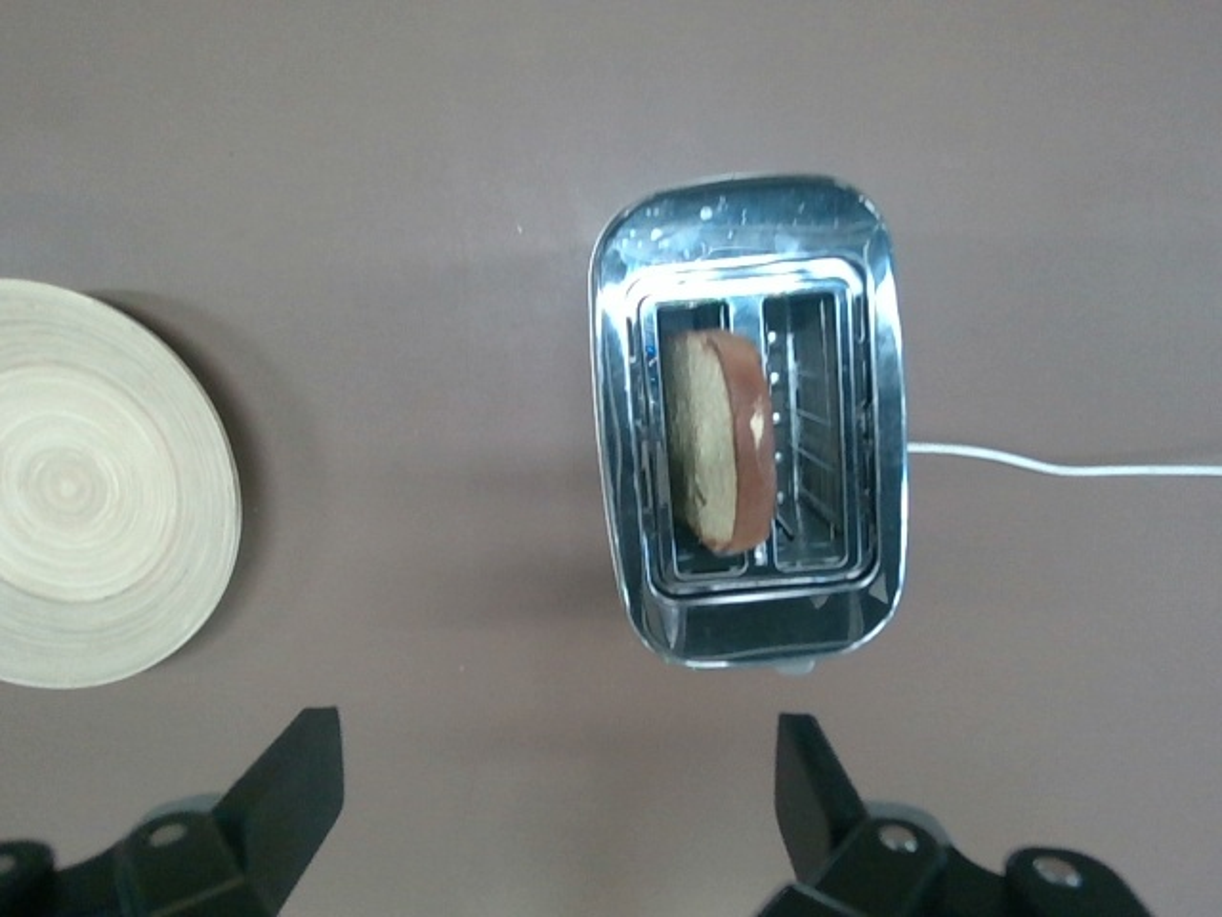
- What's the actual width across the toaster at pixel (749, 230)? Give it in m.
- 0.156 m
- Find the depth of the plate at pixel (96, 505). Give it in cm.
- 56.5 cm
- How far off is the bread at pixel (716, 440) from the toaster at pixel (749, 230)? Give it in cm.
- 10.3 cm
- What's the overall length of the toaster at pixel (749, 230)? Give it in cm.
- 24.6 cm
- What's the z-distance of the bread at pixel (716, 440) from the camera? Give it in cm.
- 33.6 cm
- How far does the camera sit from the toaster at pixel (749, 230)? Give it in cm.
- 35.2 cm
